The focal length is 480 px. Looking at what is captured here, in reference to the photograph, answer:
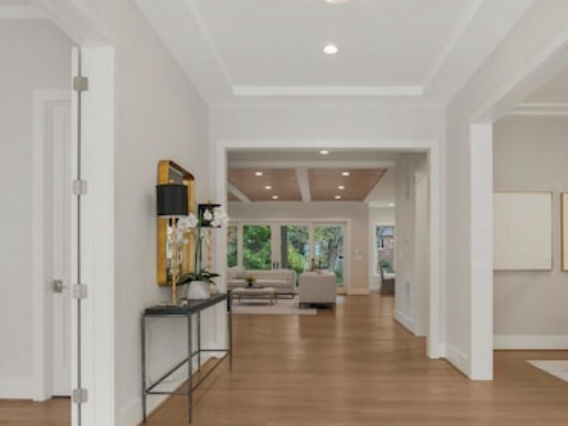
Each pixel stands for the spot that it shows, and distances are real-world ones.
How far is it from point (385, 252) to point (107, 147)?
46.8 ft

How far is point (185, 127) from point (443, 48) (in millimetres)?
2290

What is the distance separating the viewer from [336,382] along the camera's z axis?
411 cm

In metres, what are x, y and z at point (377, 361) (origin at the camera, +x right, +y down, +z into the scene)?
(1.00, 1.58, 4.95)

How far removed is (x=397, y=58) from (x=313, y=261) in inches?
387

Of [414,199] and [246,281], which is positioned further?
[246,281]

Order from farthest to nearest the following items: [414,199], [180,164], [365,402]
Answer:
[414,199]
[180,164]
[365,402]

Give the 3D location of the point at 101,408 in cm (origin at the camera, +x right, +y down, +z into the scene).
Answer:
(-104, 113, 275)

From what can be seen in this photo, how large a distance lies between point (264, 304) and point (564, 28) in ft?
29.5

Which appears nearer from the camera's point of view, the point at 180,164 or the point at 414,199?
the point at 180,164

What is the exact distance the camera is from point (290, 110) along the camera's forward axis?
17.2ft

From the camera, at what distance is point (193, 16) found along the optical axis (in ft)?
11.5

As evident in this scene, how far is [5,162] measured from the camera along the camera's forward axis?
3.97 metres

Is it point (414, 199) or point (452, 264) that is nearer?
point (452, 264)

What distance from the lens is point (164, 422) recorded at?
3171 millimetres

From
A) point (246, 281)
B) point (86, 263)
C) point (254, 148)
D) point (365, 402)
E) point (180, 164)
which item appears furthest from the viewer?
point (246, 281)

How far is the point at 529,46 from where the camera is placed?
320 cm

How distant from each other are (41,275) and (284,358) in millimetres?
2551

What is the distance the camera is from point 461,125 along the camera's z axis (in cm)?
461

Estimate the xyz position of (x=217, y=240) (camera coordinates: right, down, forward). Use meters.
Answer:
(-0.71, 0.31, 5.32)

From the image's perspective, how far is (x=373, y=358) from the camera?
16.7ft

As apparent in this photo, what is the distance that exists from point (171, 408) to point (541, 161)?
4.87 metres

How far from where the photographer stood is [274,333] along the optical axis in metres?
6.89
